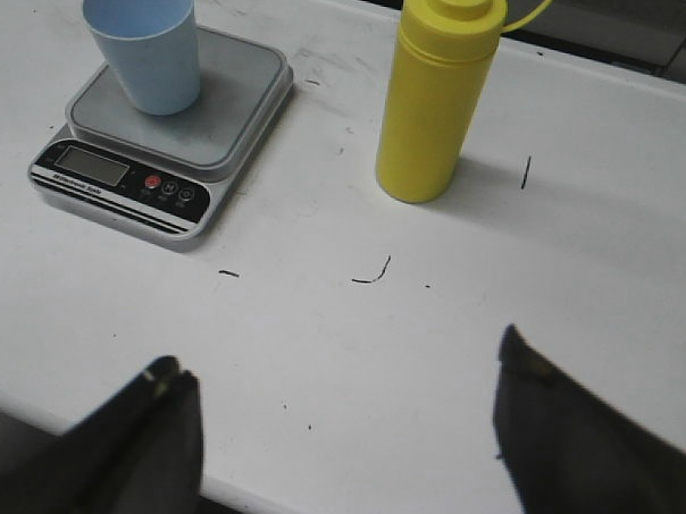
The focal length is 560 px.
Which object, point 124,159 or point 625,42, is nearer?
point 124,159

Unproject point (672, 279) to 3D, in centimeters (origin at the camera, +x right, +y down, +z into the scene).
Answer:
(24.9, 1.7, 43.1)

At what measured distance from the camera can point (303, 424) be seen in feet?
1.184

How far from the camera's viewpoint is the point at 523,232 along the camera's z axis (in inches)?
17.59

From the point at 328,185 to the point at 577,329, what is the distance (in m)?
0.217

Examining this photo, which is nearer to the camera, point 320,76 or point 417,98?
point 417,98

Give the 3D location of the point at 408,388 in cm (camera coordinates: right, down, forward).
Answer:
(4.3, 8.7, 37.7)

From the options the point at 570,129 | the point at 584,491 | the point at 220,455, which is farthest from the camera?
the point at 570,129

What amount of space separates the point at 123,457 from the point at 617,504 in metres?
0.067

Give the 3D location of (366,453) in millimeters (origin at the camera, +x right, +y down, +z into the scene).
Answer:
(14, 122, 354)

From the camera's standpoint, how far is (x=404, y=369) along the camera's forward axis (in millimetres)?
383

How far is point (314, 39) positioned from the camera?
1.798 feet

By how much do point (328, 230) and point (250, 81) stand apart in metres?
0.145

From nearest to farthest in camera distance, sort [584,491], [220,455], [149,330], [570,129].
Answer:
[584,491]
[220,455]
[149,330]
[570,129]

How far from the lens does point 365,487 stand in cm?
34.4

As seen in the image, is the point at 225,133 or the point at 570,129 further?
the point at 570,129

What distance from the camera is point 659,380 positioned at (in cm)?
38.9

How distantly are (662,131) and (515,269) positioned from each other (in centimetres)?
21.6

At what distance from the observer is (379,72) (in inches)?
20.86

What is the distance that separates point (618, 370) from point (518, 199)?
0.151m

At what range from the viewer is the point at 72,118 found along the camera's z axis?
17.02 inches

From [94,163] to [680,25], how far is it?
509 mm

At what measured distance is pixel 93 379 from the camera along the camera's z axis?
1.206 ft
